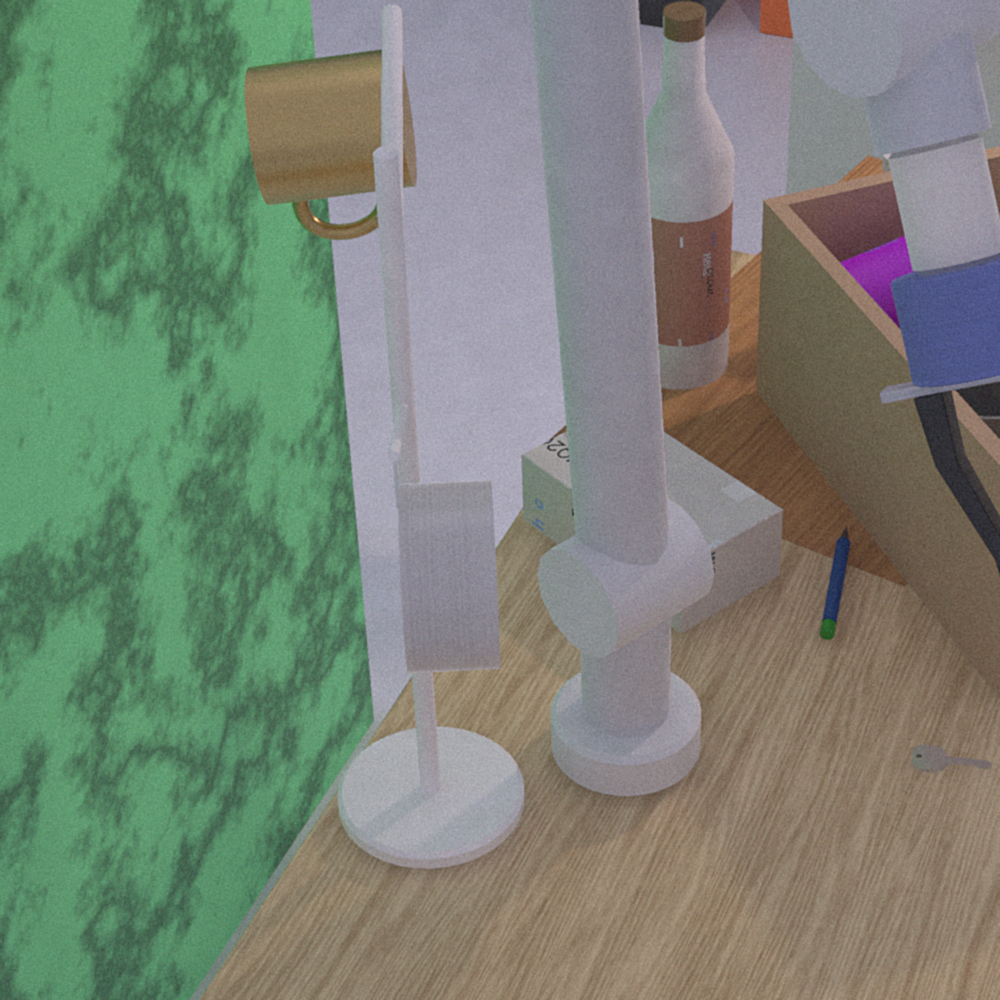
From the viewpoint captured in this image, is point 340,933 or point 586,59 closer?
point 586,59

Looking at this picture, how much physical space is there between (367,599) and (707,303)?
988 millimetres

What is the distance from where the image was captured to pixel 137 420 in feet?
6.392

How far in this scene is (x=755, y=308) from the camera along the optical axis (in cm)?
196.8

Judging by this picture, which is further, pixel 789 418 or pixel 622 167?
pixel 789 418

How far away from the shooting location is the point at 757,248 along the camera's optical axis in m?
3.293

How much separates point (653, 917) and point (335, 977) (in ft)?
0.631

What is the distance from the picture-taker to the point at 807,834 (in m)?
1.508

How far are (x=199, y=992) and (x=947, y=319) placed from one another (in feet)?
4.477

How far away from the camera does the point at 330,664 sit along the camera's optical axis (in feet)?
8.002

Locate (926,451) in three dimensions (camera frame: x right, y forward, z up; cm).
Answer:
(28.1, 161.3, 3.2)

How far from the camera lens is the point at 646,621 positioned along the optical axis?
57.45 inches

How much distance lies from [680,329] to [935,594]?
0.317 meters

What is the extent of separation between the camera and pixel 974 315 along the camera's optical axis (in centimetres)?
114.8

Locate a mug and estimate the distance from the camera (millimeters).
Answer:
(321, 134), 1404 millimeters

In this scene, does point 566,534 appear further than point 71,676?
No

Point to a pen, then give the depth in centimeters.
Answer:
(835, 586), 167.7 centimeters

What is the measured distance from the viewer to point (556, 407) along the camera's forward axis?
3.021 meters

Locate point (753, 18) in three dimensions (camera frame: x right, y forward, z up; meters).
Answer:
(0.396, 3.819, 0.752)
